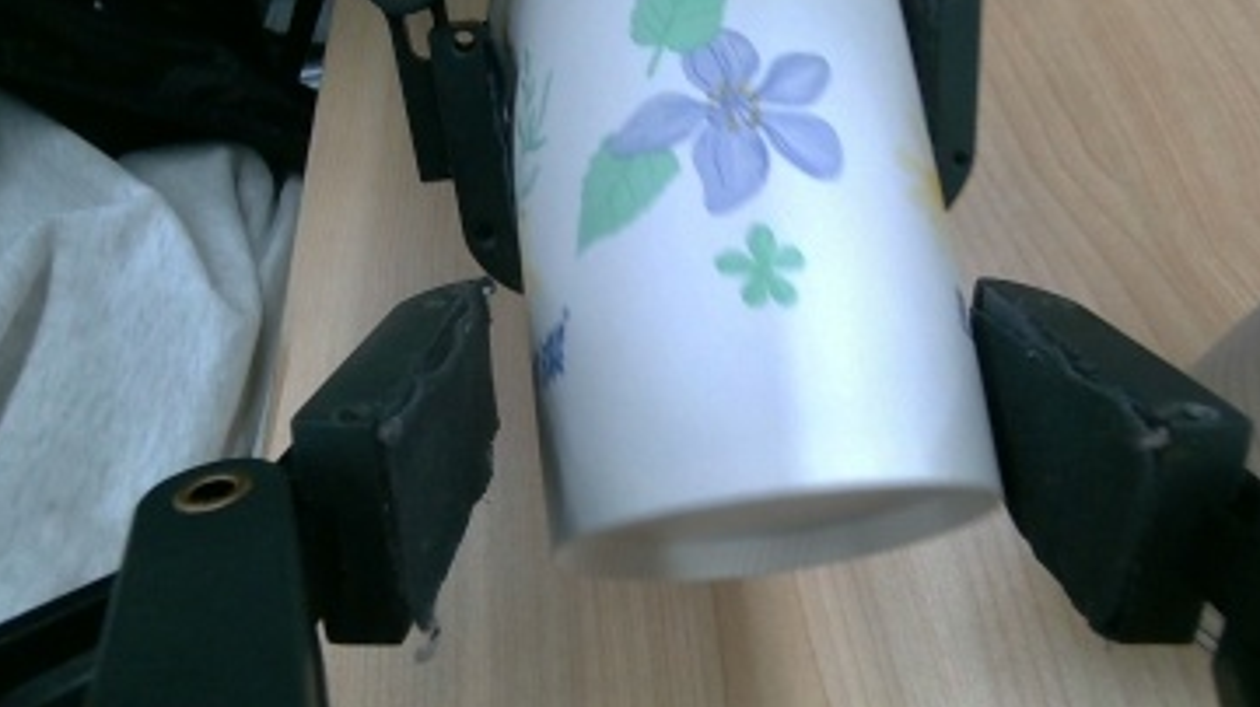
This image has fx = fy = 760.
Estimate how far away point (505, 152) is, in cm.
9.7
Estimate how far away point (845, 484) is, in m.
0.067
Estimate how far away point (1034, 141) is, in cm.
23.9
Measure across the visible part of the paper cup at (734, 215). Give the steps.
True size ≈ 4.7 cm
Edge pixels: (523, 242), (940, 190)
Size in pixels = √((940 − 523)² + (242 − 190)²) = 420 px
